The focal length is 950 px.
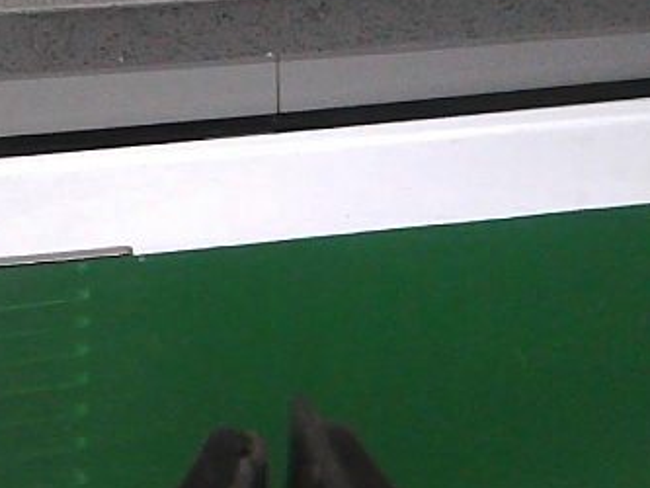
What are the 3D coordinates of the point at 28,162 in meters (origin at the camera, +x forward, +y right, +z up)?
(0.565, -0.177, 0.048)

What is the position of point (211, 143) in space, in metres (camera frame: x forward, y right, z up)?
(0.582, -0.069, 0.061)

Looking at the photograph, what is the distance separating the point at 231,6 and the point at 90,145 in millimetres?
128

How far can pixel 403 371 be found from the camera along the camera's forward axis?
0.368 meters

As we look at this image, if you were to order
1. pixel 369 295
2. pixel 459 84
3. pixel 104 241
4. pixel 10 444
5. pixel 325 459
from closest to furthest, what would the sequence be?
1. pixel 325 459
2. pixel 10 444
3. pixel 369 295
4. pixel 104 241
5. pixel 459 84

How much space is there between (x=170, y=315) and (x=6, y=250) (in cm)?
16.6

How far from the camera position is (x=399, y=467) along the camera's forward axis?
0.339m

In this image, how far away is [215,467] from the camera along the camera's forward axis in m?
0.104

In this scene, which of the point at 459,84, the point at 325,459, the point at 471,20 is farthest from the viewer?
the point at 459,84

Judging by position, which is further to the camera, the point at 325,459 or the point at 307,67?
the point at 307,67

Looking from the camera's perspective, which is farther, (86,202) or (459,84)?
(459,84)

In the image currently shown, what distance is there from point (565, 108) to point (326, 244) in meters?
0.259

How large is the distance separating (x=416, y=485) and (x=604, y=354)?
0.096 metres

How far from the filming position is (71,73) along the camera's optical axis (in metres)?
0.538

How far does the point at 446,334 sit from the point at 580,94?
29.1 centimetres

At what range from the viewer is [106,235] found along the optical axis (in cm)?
52.1

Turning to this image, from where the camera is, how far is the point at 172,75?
1.823 feet

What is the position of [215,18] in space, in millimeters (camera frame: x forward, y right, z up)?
(526, -60, 123)

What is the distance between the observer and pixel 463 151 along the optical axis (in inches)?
22.82

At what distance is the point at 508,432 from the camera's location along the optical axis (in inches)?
13.75

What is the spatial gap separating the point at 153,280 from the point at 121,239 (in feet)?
0.408

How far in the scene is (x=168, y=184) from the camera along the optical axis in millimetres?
554

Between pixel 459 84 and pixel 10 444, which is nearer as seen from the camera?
pixel 10 444
